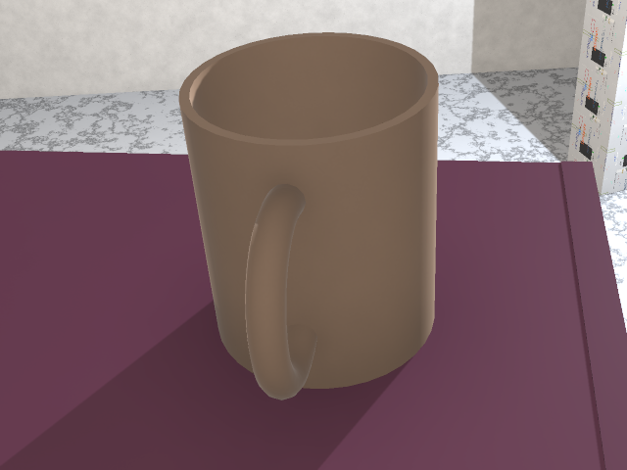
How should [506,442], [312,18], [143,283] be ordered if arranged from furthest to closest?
[312,18] → [143,283] → [506,442]

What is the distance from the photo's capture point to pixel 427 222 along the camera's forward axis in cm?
24.9

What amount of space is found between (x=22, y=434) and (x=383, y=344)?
0.111 meters

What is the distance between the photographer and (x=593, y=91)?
8.677 ft

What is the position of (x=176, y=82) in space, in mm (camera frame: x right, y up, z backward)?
(-580, 647, -3616)

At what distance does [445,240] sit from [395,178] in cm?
9.9

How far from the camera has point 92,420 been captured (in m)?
0.256

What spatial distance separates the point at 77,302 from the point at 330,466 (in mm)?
119

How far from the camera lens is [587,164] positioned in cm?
35.6

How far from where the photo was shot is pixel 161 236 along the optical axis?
33.5 centimetres

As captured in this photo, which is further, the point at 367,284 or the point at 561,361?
the point at 561,361

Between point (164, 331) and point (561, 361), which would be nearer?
point (561, 361)

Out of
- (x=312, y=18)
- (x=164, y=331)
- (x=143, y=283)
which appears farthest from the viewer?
(x=312, y=18)

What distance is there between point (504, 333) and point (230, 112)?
4.46 inches

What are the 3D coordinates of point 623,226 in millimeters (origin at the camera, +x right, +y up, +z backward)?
(947, 25, -2603)

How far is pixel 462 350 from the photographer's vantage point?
10.65 inches

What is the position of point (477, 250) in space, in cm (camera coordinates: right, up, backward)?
(6.0, -0.6, -31.3)

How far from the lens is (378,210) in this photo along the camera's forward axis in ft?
0.749

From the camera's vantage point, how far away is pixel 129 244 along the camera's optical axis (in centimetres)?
33.2

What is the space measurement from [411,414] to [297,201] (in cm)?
7.8

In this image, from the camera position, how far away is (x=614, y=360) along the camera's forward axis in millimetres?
261

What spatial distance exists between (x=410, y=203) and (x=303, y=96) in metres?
0.066
